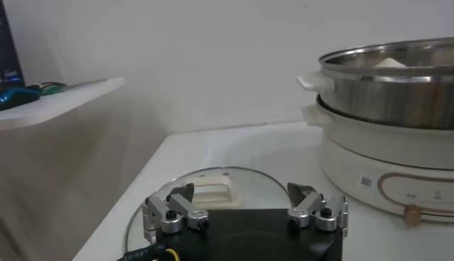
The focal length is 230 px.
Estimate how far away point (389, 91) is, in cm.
28.0
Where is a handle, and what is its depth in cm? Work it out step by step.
Pixel: (316, 82)
Edge pixels: (299, 82), (333, 82)
Span in pixels = 333 - 299 = 34 px
Actual span ≈ 5.5 cm
Depth = focal length · actual span / span in pixels = 230 · 5.5 / 34 = 37.2 cm
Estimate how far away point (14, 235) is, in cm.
103.1
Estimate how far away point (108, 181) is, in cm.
88.8
